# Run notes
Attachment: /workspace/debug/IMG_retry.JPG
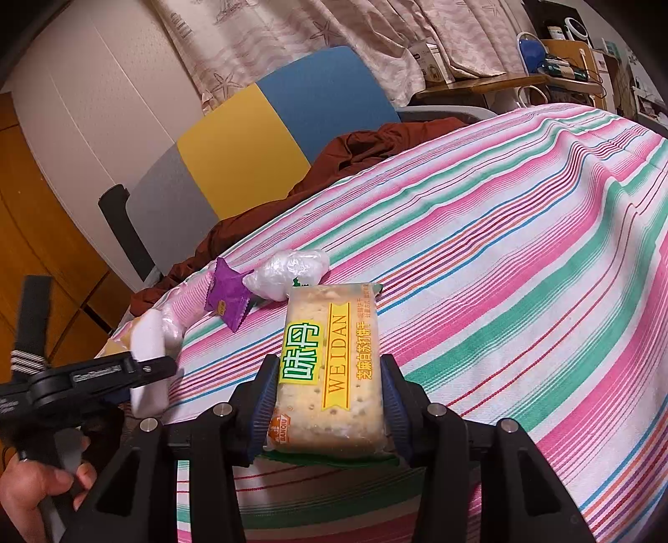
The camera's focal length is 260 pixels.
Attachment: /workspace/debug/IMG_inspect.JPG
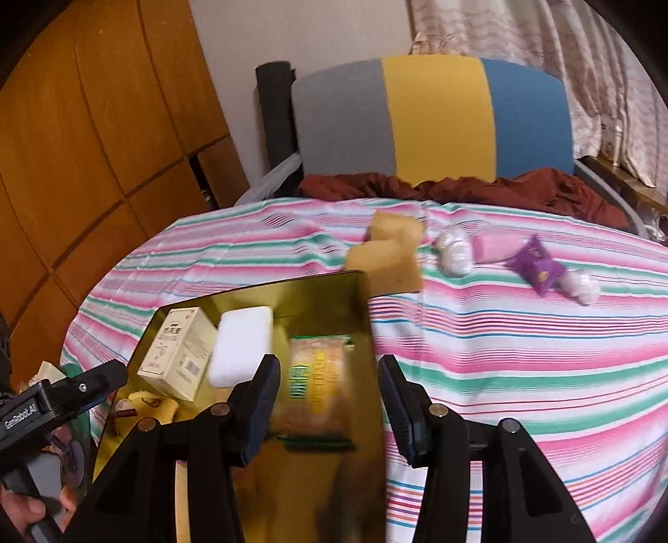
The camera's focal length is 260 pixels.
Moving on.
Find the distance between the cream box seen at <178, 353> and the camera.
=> About 227 millimetres.
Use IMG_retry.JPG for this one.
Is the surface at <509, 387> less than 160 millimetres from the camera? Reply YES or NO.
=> YES.
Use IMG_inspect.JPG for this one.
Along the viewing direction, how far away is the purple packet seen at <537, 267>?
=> About 225 millimetres.
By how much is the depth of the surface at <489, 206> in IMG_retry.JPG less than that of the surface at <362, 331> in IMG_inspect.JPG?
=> 85 millimetres.
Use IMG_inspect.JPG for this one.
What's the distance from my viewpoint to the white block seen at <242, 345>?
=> About 230 millimetres.
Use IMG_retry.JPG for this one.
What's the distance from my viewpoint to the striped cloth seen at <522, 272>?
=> About 119 millimetres.
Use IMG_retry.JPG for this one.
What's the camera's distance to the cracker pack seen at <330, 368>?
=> About 109 millimetres.
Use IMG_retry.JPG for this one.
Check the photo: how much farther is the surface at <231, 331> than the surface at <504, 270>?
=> About 91 millimetres.
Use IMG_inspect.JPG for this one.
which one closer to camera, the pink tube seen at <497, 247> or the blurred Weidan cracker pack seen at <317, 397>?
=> The blurred Weidan cracker pack.
